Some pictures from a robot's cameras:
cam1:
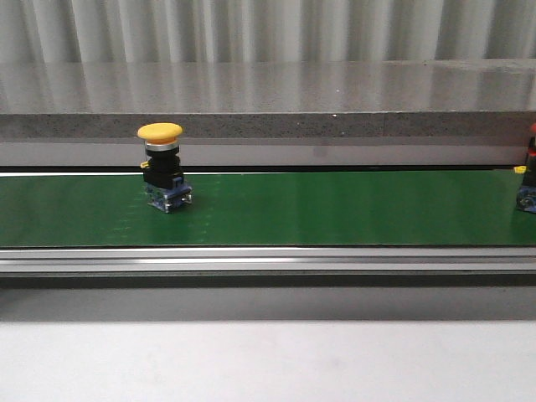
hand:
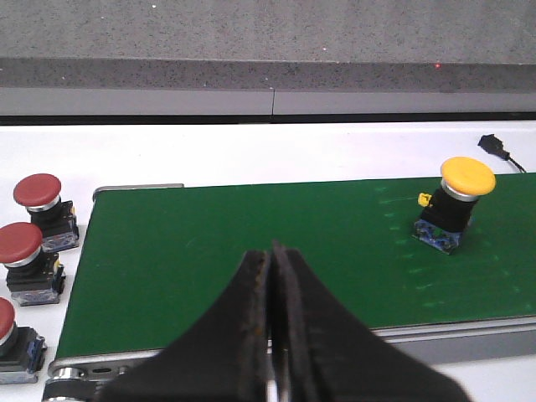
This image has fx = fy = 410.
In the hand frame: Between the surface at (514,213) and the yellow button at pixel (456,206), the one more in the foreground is the yellow button at pixel (456,206).
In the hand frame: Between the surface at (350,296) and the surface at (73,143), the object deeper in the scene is the surface at (73,143).
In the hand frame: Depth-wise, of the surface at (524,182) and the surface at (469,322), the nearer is the surface at (469,322).
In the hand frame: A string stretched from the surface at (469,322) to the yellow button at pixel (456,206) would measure 85 mm.
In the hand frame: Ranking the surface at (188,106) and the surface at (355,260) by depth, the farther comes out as the surface at (188,106).
